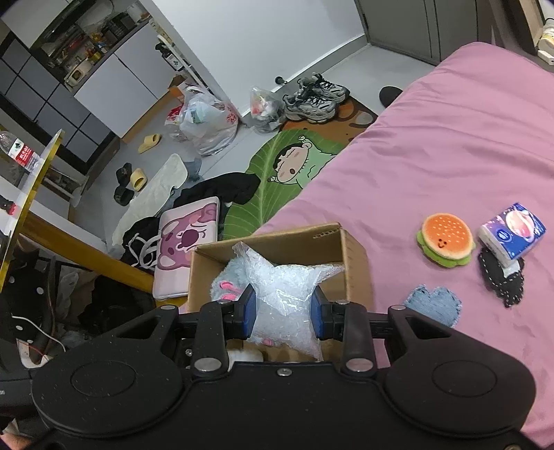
For the spot at pixel 162,202 versus the spot at pixel 239,60, closer to the camera is the spot at pixel 239,60.
The spot at pixel 343,104 sits 1.031 metres from the camera.
From the viewpoint of this photo, the spot at pixel 345,233 is 0.198 metres away.
The picture puts the spot at pixel 227,261 at a depth of 0.279 metres.
Between the spot at pixel 162,202 and the spot at pixel 227,261, the distance is 1.120 metres.
In the depth comparison of the spot at pixel 431,295 and the spot at pixel 281,195, the closer one is the spot at pixel 431,295.
